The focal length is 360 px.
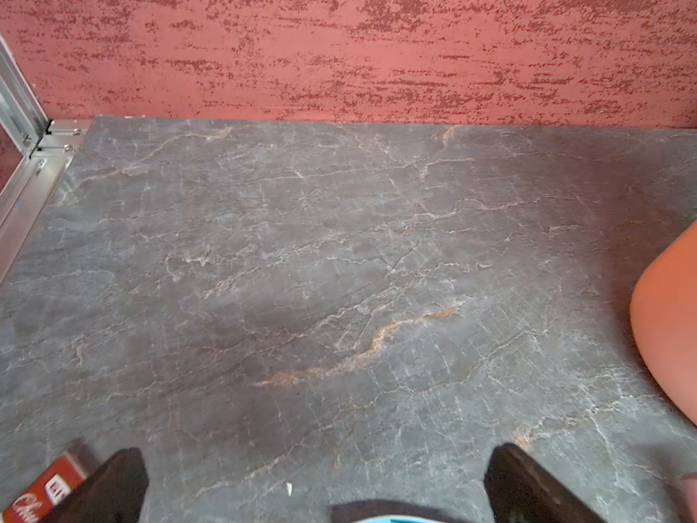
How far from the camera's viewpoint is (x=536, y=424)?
26.6cm

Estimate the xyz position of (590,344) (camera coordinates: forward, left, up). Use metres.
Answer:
(0.307, -0.192, -0.062)

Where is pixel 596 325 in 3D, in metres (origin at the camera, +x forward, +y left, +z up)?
(0.320, -0.204, -0.049)

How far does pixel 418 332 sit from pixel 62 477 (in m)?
0.25

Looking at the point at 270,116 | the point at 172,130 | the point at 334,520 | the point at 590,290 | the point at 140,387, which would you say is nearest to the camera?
the point at 334,520

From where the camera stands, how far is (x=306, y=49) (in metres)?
0.40

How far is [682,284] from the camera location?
258mm

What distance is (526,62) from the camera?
0.45 m

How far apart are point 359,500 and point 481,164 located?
346mm

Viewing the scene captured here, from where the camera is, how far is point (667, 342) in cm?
26.7

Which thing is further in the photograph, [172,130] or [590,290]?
[172,130]

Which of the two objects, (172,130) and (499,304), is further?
(172,130)

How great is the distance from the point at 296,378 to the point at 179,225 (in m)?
0.18

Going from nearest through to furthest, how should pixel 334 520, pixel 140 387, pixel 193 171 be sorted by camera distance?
1. pixel 334 520
2. pixel 140 387
3. pixel 193 171

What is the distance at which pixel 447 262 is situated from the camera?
1.109 feet

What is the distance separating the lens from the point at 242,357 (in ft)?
0.86

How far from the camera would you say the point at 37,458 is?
209mm

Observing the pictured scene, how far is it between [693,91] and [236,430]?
66.2 centimetres

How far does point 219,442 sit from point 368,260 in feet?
0.59

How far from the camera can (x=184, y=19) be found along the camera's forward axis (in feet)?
1.19

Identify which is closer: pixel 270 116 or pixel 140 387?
pixel 140 387

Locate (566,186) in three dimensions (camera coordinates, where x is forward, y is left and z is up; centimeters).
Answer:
(41.8, -23.6, 7.7)

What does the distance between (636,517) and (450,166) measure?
311 millimetres
